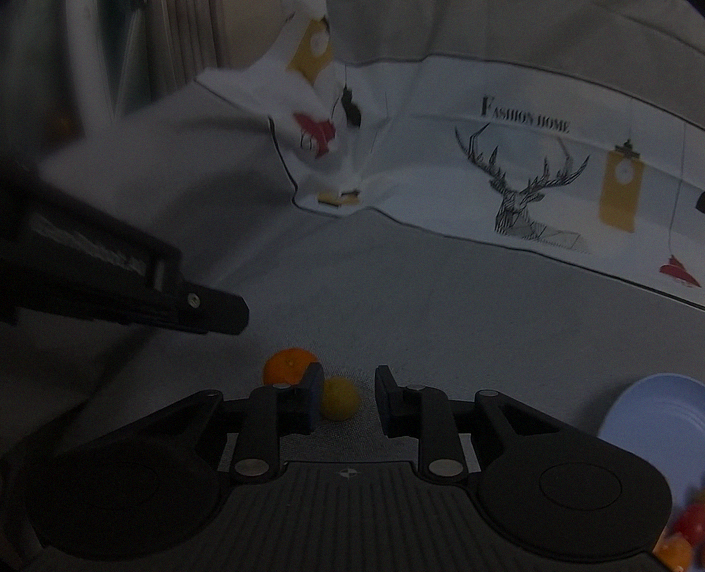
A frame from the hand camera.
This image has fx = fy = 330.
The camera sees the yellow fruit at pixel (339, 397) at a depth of 8 inches.
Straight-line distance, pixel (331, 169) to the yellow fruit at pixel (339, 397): 14 inches.
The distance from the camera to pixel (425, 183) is 17 inches.
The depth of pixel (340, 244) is 13 inches.
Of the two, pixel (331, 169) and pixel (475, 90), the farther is pixel (331, 169).
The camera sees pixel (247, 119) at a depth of 11 inches.
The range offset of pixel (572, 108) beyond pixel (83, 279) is 10 inches.
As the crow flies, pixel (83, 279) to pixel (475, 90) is 18 inches.
